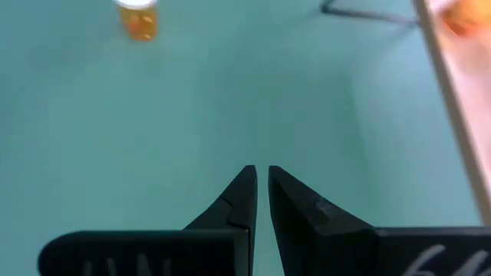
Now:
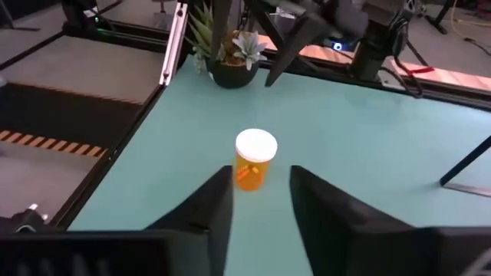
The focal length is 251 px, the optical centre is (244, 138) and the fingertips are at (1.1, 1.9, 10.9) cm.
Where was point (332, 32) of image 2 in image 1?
out of view
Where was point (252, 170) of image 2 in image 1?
[143, 20]
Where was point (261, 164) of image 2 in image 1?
[150, 11]
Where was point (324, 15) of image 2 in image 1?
out of view
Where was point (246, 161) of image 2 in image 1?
[134, 11]
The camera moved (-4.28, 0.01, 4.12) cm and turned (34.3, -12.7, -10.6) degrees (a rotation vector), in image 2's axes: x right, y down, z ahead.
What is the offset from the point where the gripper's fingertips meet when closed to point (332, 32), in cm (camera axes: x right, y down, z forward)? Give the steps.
In image 1: out of view, so can't triangulate
Depth ≈ 22.7 cm
Right of the camera ≈ 8.1 cm
Down from the camera ≈ -9.7 cm
From the fingertips = (right, down, depth) - fingertips = (8.1, -9.7, 22.7) - (1.1, 1.9, 10.9) = (7.0, -11.6, 11.8) cm
Would closing now pinch that exact spot? no
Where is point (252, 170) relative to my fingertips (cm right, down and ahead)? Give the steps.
In image 1: (143, 20)
Lens distortion: small
Corrected for the turn = (143, 20) rotated by (-34.3, 12.7, 10.6) degrees = (217, 171)
Parallax in x = 217 - 252 = -35 px
Pixels from centre = 217 - 244 = -27 px
Depth = (focal length · move right - pixels from centre · move ahead) / parallax = (251 · (-4.28) - (-27) · 4.12) / (-35) = (-1074.28 - (-111.24)) / (-35) = -963.04 / (-35) = 27.5 cm
Right of the camera = (x - centre x) · depth / focal length = (252 - 244) · 27.5 / 251 = 0.9 cm
Down from the camera = (y - centre y) · depth / focal length = (170 - 138) · 27.5 / 251 = 3.5 cm
From the fingertips = (right, down, depth) - fingertips = (0.9, 3.5, 27.5) - (1.1, 1.9, 10.9) = (-0.2, 1.6, 16.6) cm
Would closing now pinch that exact spot? no
